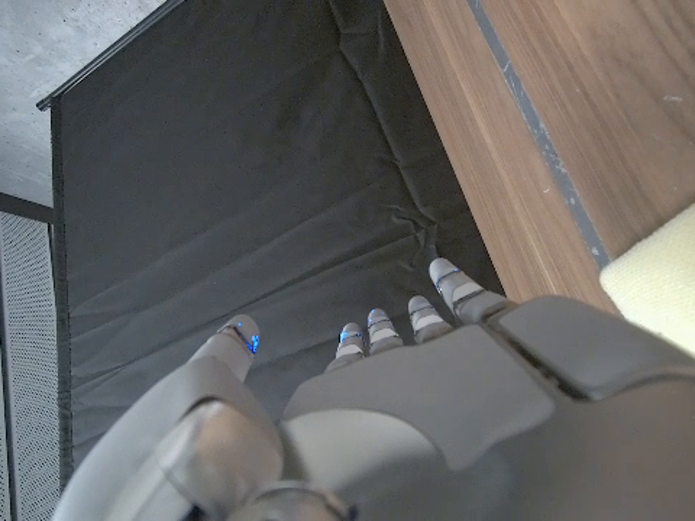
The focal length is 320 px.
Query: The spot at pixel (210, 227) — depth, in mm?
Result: Approximately 629mm.
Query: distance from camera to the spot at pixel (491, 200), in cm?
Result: About 42.3cm.
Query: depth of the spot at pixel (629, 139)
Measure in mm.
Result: That's 181mm.
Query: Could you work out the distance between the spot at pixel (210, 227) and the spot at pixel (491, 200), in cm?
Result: I get 50.1cm.
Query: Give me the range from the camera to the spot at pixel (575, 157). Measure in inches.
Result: Estimated at 9.0in.
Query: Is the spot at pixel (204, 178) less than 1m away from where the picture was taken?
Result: yep
